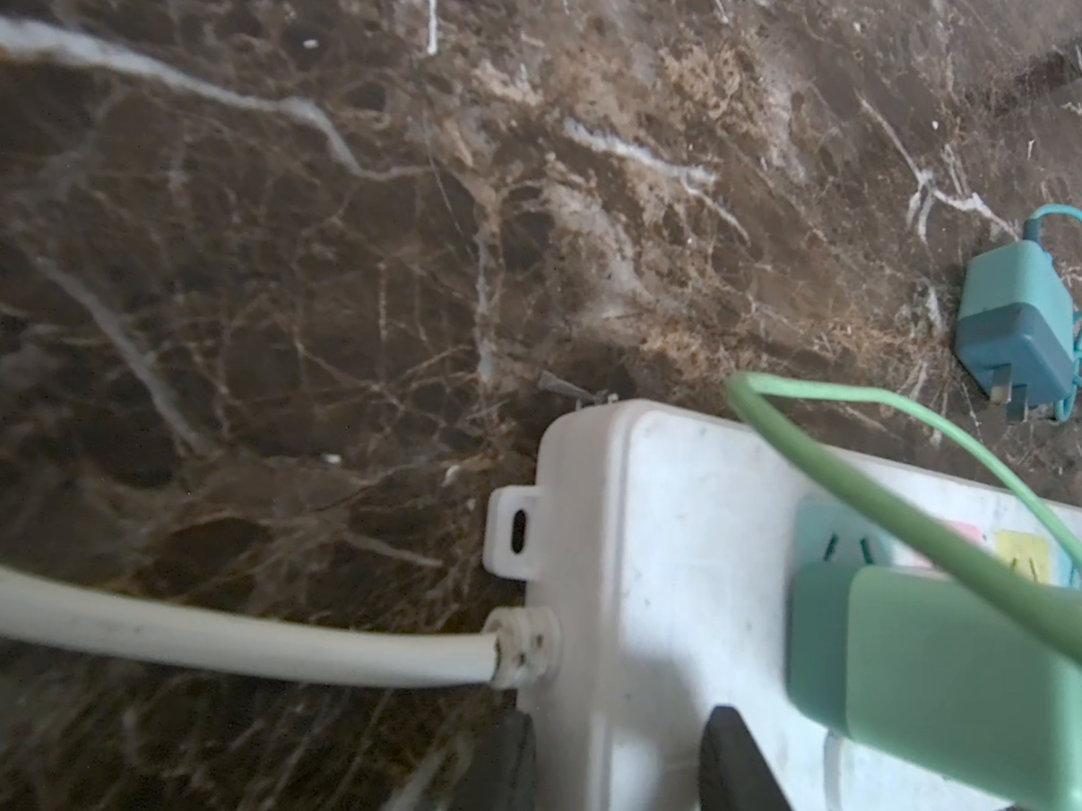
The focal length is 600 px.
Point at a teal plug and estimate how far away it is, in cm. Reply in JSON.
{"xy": [1014, 329], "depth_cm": 21.1}
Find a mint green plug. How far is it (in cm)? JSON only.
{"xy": [961, 702], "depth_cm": 8.5}
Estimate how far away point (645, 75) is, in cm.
15.4
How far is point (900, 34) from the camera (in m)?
0.24
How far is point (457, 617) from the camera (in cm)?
10.8
